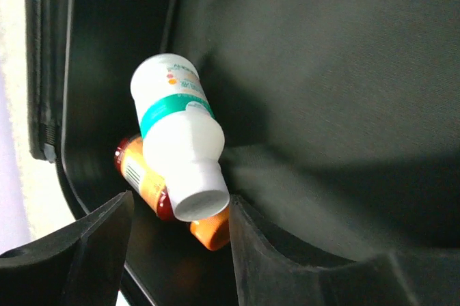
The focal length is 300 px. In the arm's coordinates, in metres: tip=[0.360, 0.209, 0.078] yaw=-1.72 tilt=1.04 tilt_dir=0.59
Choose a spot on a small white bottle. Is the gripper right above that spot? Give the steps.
Small white bottle: at (182, 132)
Spot straight below the gripper: (252, 181)
Offset right in the image ≈ -0.001 m
Offset up in the image ≈ 0.033 m
Image right, in the arm's axes = (cos(yaw), sin(yaw)) = (cos(-1.72), sin(-1.72)) = (-0.149, -0.989)
Image up, in the arm's axes = (-sin(yaw), cos(yaw)) = (0.989, -0.149)
Move = offset right * image right + offset up * image up = -0.001 * (-0.149, -0.989) + 0.033 * (0.989, -0.149) = (0.033, -0.004) m
New position = tip + move = (0.360, 0.209) + (0.033, -0.004) = (0.393, 0.205) m
Length of the move = sqrt(0.033^2 + (-0.004)^2) = 0.033 m
Lined up (within 0.02 m)? 0.033 >= 0.02, so no
